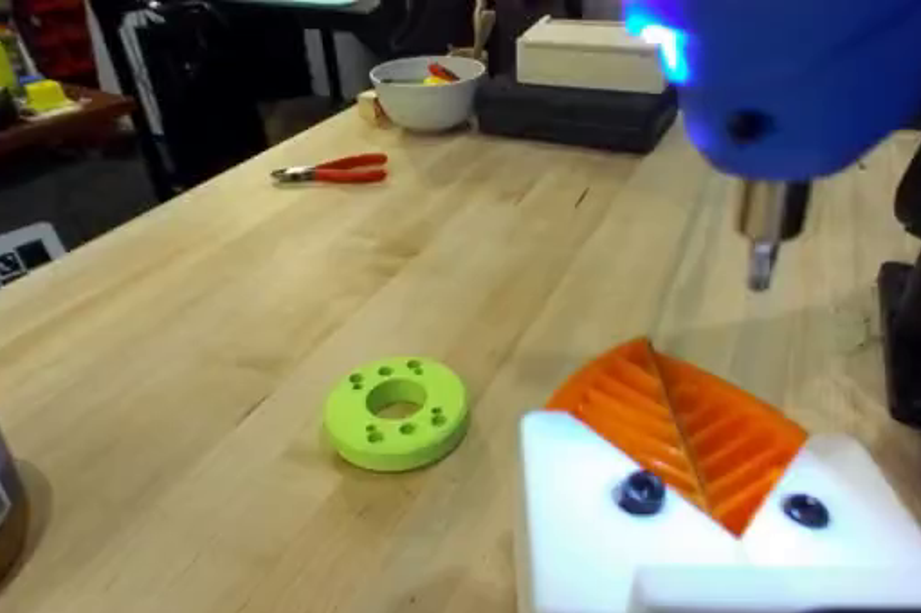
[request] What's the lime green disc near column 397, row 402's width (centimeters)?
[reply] about 8.6 cm
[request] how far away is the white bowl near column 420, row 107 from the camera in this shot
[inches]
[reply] about 32.8 in
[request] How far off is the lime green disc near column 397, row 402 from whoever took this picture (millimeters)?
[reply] about 426 mm
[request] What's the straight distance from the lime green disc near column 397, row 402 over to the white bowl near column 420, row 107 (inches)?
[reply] about 20.7 in
